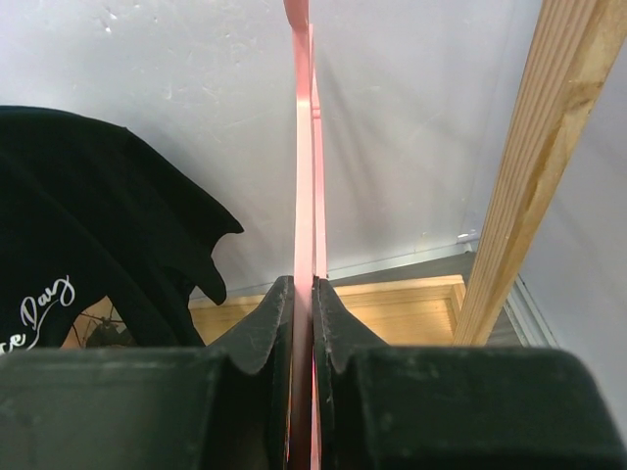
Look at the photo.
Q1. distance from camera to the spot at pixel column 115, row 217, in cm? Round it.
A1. 37

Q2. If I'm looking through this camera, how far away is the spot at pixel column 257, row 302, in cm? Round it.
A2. 63

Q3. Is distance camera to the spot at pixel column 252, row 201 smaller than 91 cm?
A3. yes

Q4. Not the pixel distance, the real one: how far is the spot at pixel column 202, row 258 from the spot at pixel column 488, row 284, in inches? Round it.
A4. 13

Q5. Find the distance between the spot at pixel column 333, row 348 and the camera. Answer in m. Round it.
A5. 0.08

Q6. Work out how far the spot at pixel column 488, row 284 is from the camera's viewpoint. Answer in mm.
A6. 330

